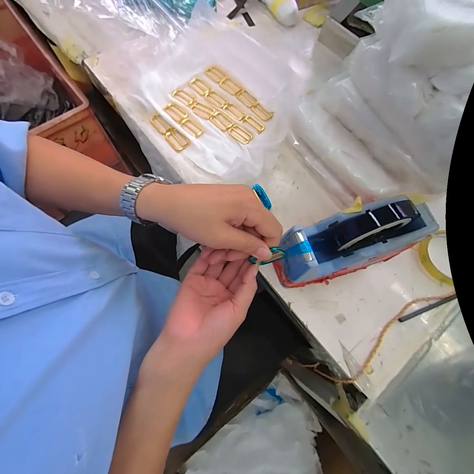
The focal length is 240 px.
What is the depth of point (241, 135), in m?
0.440
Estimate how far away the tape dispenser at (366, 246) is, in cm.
32.1
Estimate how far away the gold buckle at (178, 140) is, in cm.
42.9
